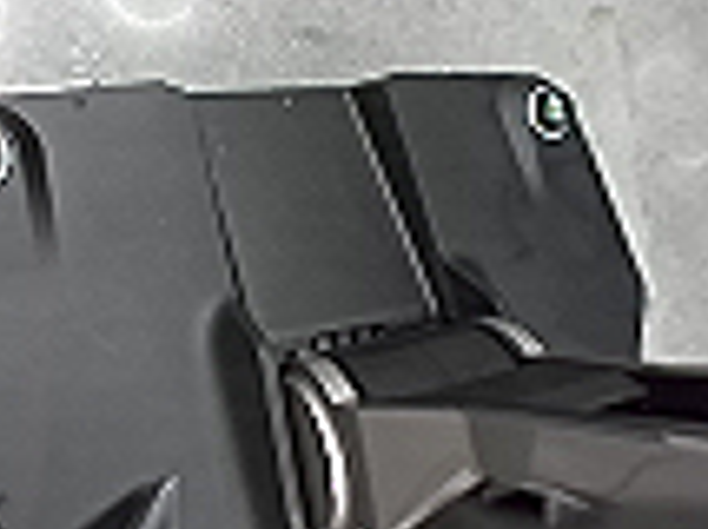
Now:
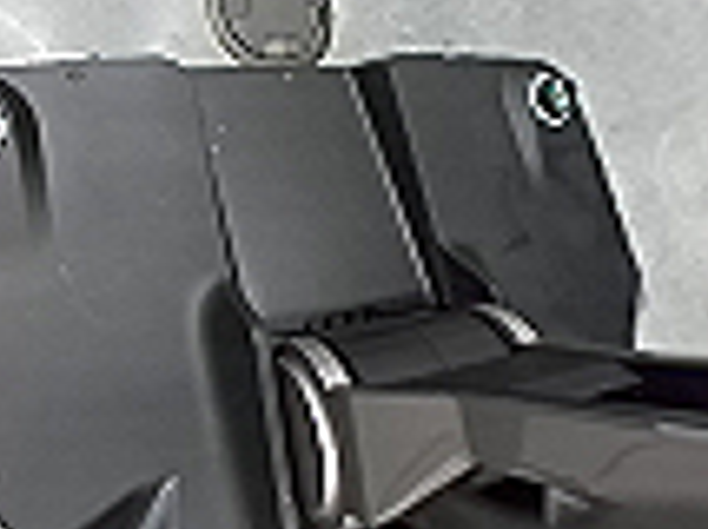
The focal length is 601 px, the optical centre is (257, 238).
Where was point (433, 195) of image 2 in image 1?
[433, 207]
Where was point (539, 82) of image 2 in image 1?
[535, 96]
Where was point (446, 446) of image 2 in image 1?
[454, 459]
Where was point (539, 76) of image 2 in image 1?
[534, 89]
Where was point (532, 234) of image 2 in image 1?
[534, 247]
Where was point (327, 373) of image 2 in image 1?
[334, 388]
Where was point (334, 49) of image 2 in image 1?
[332, 70]
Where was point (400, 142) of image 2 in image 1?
[400, 158]
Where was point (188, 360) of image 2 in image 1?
[195, 380]
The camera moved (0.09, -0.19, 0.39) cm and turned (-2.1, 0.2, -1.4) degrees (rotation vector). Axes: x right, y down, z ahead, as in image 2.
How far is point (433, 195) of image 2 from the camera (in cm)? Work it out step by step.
Match in image 1: (433, 207)
Lens distortion: small
With the camera's turn undone = (433, 207) rotated by (2.1, -0.2, 1.4) degrees = (432, 189)
Parallax in y = 189 - 195 = -6 px, too small to triangulate
Depth by eye ≈ 53.2 cm
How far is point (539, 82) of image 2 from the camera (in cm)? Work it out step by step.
Match in image 1: (535, 96)
Lens distortion: small
With the camera's turn undone = (535, 96) rotated by (2.1, -0.2, 1.4) degrees = (539, 80)
Parallax in y = 80 - 82 = -2 px, too small to triangulate
Depth by eye ≈ 59.6 cm
